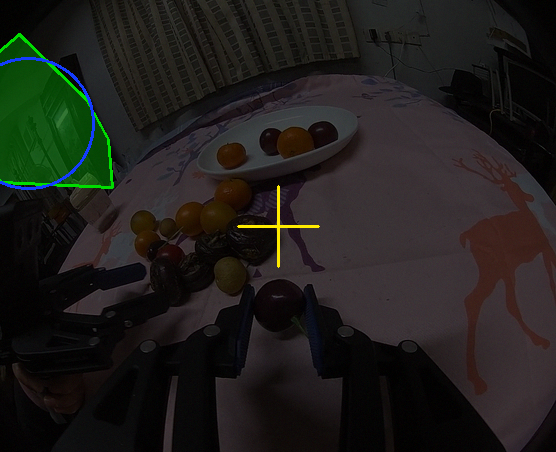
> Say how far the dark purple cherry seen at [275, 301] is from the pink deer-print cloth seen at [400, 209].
0.137 m.
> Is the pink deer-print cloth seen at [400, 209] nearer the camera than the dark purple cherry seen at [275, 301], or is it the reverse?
The dark purple cherry.
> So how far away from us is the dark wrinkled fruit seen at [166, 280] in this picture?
0.153 m.
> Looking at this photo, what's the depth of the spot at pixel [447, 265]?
0.116 m.
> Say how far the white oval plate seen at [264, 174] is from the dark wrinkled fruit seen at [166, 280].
0.149 m.
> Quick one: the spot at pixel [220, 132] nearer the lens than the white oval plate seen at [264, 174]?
No.
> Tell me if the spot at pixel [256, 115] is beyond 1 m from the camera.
No.
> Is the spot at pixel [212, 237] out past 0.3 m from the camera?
No.
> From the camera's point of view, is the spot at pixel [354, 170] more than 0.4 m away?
No.
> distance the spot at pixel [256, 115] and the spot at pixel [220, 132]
0.108 m.
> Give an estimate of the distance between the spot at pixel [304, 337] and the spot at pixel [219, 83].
1.168 m.
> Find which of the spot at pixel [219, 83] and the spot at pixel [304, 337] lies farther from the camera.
The spot at pixel [219, 83].
